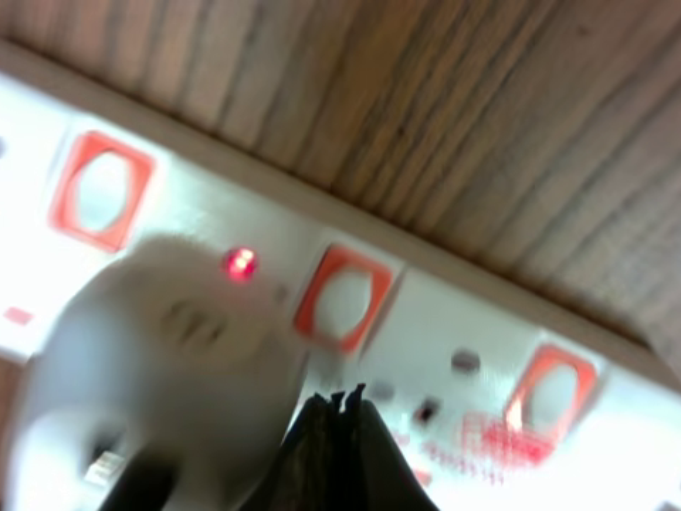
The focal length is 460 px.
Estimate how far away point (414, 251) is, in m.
0.11
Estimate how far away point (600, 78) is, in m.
0.10
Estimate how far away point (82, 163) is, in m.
0.09
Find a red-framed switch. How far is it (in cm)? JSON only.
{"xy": [108, 169], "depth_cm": 9.0}
